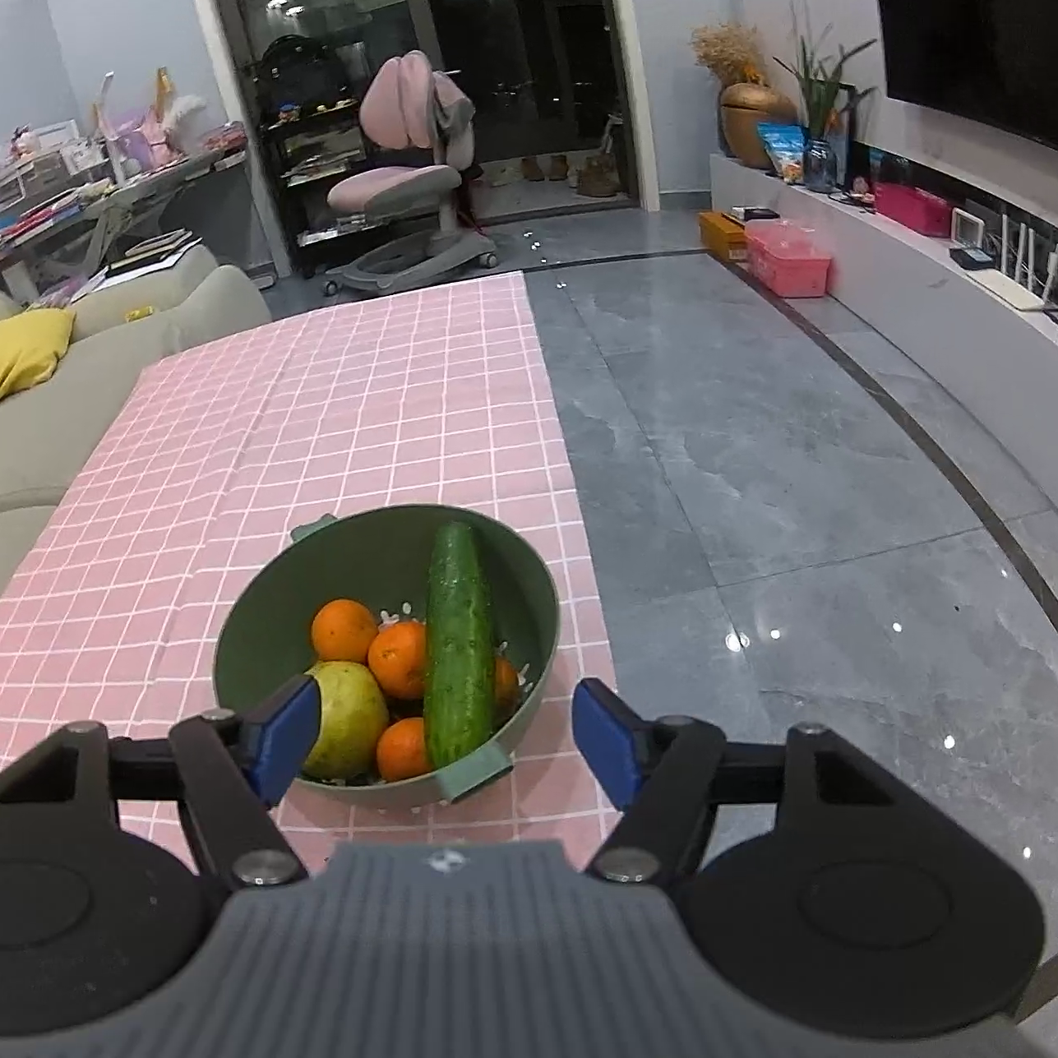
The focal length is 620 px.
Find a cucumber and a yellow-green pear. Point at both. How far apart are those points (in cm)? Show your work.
Cucumber: pixel (458, 639), depth ≈ 32.1 cm
Yellow-green pear: pixel (347, 713), depth ≈ 32.3 cm
Offset in the image plane ≈ 7.3 cm
Depth offset = 32.3 − 32.1 = 0.2 cm
Straight-line distance = √(offset in the image plane² + depth offset²) = √(7.3² + 0.2²) = 7.3 cm
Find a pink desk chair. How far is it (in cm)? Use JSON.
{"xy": [408, 196], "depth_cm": 187.8}
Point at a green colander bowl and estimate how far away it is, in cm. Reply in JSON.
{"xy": [359, 557], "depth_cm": 41.2}
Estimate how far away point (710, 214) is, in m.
1.948
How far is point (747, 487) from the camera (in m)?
1.055
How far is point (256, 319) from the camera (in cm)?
152.5
